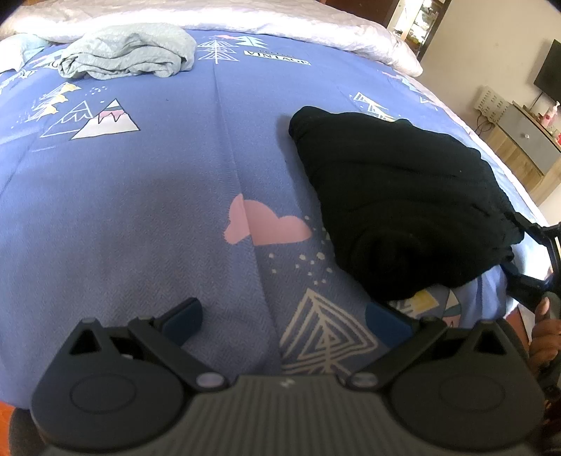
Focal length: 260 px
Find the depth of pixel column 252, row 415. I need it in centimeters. Estimated at 4.8 centimeters.
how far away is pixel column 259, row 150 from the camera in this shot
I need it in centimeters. It's 25.7 centimeters away.
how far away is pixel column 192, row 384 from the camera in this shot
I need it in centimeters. Approximately 5.7 centimeters.
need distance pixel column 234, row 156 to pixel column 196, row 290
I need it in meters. It comes to 0.143 meters.
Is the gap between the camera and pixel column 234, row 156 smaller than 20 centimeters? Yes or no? No.
